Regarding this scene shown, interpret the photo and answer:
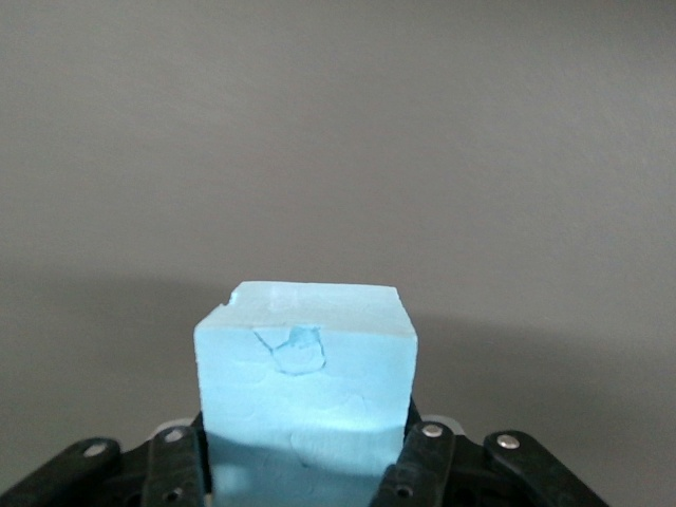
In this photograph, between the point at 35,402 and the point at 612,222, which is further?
the point at 35,402

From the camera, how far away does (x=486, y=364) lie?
0.372m

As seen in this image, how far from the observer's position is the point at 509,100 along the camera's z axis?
0.340 metres

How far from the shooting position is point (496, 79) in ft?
1.110

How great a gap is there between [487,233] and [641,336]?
16.9 centimetres

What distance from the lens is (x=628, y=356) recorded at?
1.202 feet

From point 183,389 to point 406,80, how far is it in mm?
342

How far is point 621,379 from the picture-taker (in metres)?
0.370

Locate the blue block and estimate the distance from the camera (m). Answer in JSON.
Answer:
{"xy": [304, 407], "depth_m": 0.113}

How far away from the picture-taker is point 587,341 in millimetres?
366

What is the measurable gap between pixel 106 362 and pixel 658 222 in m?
0.514

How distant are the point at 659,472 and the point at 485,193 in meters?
0.310

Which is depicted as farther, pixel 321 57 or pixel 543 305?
pixel 543 305

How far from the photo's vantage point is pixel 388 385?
11.2 centimetres

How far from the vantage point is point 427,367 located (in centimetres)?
37.4

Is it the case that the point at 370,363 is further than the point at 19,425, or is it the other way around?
the point at 19,425

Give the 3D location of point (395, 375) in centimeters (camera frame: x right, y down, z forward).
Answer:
(1.5, 3.2, 11.1)

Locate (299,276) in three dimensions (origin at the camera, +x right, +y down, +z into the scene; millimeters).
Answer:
(-37, 16, 367)
